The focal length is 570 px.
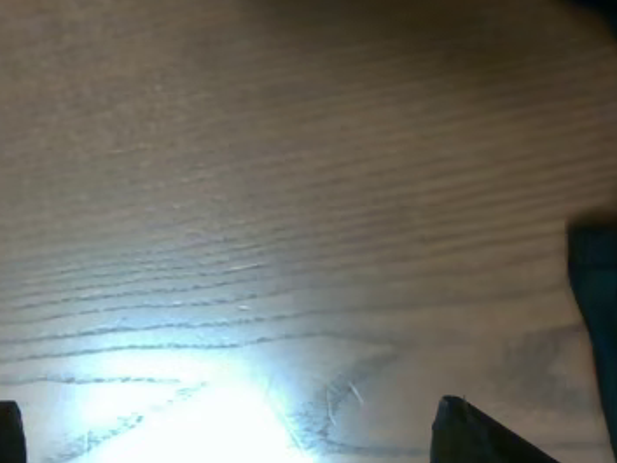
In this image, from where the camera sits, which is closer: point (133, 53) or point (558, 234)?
point (133, 53)

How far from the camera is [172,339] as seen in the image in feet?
0.792

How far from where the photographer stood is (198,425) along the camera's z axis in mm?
248

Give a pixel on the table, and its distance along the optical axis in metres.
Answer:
(194,399), 0.246 metres

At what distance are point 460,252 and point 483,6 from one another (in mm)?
99

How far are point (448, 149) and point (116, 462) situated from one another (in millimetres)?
199

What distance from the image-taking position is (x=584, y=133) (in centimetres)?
24.8

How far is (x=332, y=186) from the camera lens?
240 millimetres

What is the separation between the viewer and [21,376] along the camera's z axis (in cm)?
23.6

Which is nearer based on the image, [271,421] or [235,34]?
[235,34]

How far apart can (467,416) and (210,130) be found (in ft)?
0.562

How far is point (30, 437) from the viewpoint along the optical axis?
0.790 feet

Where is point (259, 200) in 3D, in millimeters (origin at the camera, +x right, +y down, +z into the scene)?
(-21, -13, 237)

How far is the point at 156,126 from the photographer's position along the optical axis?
0.228 metres

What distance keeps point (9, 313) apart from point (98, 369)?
0.046 metres

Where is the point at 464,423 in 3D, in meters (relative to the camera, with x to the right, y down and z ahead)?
(0.023, 0.029, 0.088)

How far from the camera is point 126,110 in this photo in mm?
226
